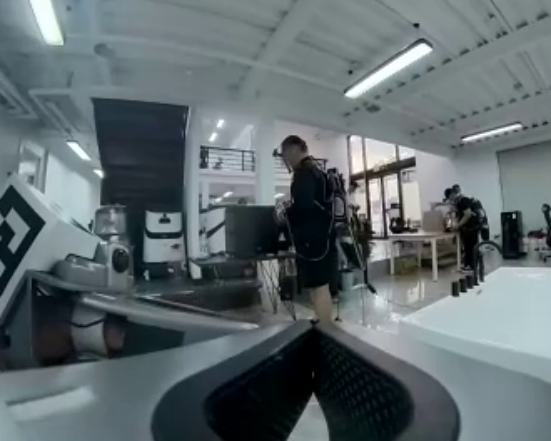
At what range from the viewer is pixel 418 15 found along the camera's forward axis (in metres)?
1.606

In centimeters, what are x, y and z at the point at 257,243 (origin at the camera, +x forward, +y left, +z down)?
(236.3, 16.5, 21.0)

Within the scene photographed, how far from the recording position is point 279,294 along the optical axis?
3.316 meters

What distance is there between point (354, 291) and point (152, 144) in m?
3.646

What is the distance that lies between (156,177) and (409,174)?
4.625 m

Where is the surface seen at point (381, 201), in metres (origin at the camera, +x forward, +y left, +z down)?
(4.831, -2.159, -0.389)

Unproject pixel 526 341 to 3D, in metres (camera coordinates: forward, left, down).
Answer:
(0.536, -0.800, 0.419)

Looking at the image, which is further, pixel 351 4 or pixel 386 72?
pixel 386 72

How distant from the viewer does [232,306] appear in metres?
3.119

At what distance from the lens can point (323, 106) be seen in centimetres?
361.1

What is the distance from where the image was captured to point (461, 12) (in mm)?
1430

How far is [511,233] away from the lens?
3.879 metres

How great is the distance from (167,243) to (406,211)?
4375mm

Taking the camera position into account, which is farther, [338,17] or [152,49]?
[152,49]

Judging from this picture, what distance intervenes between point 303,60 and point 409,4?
4.202 ft

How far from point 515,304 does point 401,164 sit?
4325mm

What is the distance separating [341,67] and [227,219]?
83.94 inches

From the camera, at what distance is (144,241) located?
353.5 cm

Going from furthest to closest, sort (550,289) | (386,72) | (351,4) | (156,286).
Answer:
(156,286) → (386,72) → (351,4) → (550,289)

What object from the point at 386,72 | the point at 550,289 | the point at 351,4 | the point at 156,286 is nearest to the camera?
the point at 550,289

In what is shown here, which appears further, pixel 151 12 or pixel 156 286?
pixel 156 286

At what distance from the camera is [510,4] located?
1.138m

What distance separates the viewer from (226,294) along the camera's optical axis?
3.093 meters
